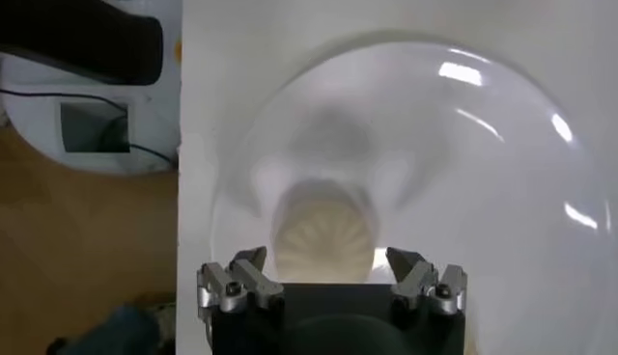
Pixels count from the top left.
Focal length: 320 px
What is the distance between the camera and the spot at (x=150, y=221) (inches)? A rough figure will do.
Somewhere near 40 in.
Kindly provide the distance between the bun at (x=325, y=233) and the spot at (x=133, y=259). Report lengths in inches. A rough figure will do.
Roughly 39 in.
Is the bun at (x=325, y=233) nearer to the camera than the spot at (x=133, y=259), or the other way round?
Should be the bun at (x=325, y=233).
